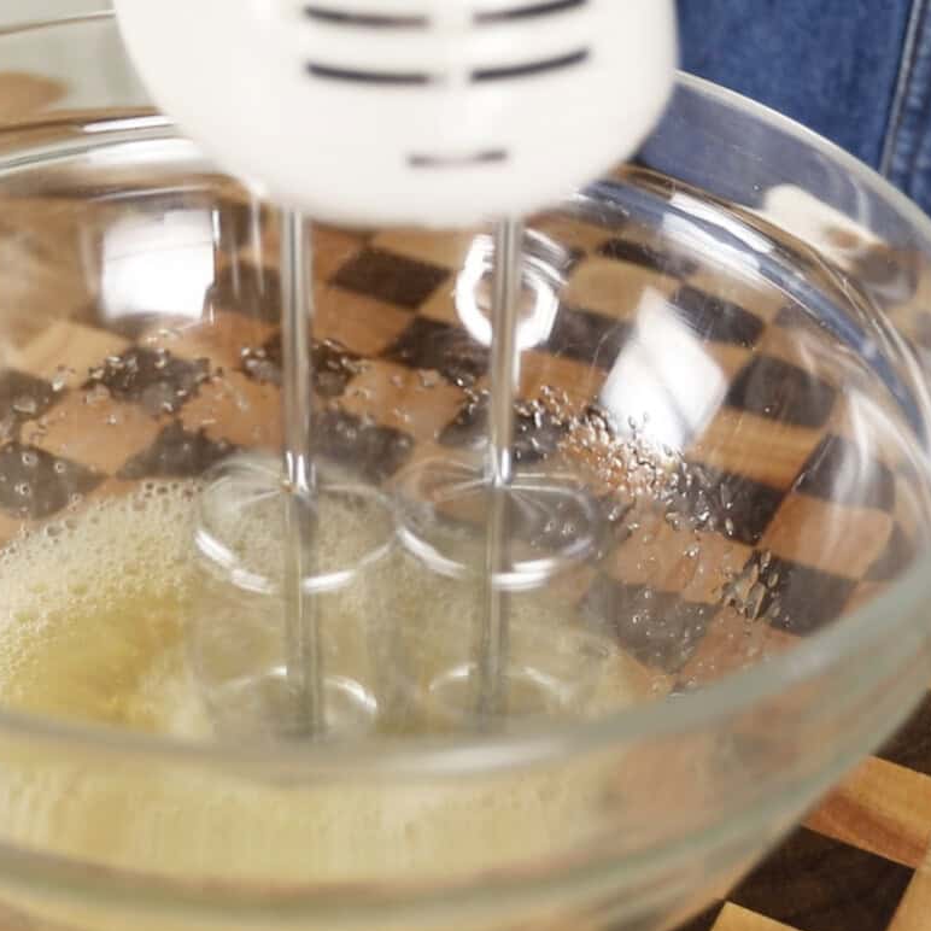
camera-to-mixer stem at [297, 476] distance (inches): 21.6
true distance the mixer stem at [297, 476] to the bowl interior at [167, 368] (inches): 1.5
